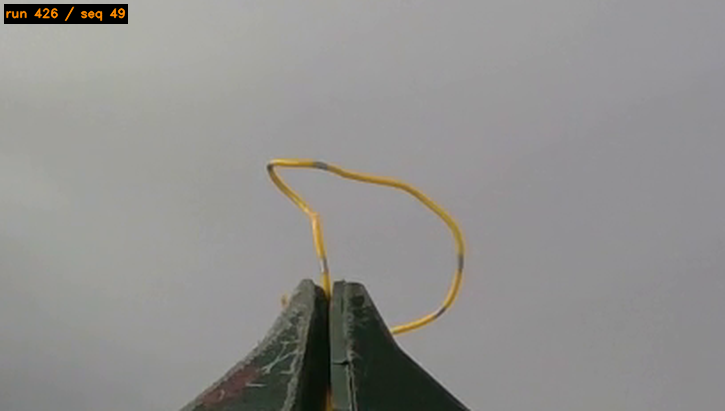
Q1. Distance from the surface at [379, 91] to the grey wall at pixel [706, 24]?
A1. Approx. 0.272 meters

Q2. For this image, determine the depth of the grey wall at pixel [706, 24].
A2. Approx. 0.622 meters

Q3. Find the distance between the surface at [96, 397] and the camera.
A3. Approx. 0.666 meters

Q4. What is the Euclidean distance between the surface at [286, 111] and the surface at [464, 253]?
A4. Approx. 0.190 meters

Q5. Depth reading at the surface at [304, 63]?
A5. Approx. 0.644 meters

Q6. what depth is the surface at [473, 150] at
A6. Approx. 0.638 meters

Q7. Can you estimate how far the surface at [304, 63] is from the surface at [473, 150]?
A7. Approx. 0.159 meters

